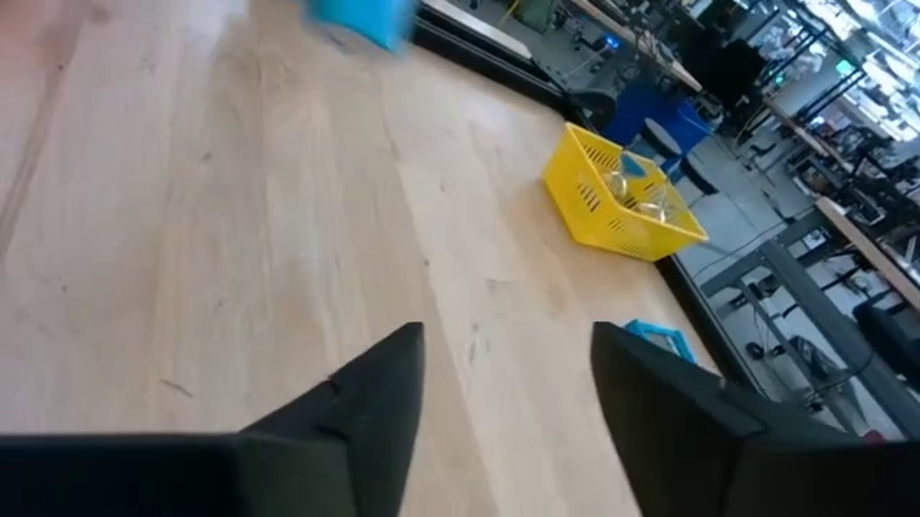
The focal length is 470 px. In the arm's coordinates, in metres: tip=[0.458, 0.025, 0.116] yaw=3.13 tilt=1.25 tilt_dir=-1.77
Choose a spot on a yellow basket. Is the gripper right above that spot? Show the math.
Yellow basket: at (608, 227)
Where the gripper would land: (335, 508)
Gap right in the picture ~ 0.177 m
Gap up in the picture ~ 0.249 m
Picture right, in the arm's axes = (cos(yaw), sin(yaw)) = (cos(3.13), sin(3.13)) = (-1.000, 0.012)
Picture up, in the arm's axes = (-sin(yaw), cos(yaw)) = (-0.012, -1.000)
Move = gap right * picture right + gap up * picture up = 0.177 * (-1.000, 0.012) + 0.249 * (-0.012, -1.000) = (-0.180, -0.247) m
New position = tip + move = (0.458, 0.025) + (-0.180, -0.247) = (0.278, -0.222) m
Length of the move = sqrt((-0.180)**2 + (-0.247)**2) = 0.306 m
Lined up (within 0.02 m)? 0.306 >= 0.02, so no
